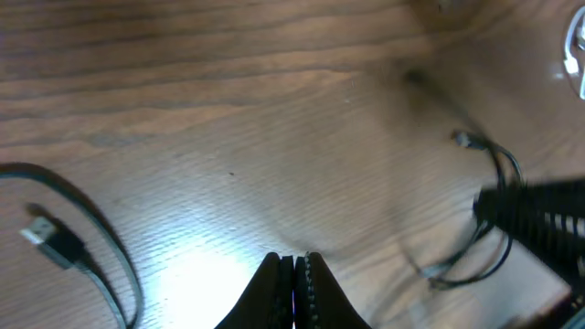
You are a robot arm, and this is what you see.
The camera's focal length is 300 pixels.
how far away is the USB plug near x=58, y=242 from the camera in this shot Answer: I'd say 17.1 cm.
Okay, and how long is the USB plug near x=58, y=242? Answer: Around 3.4 cm long.
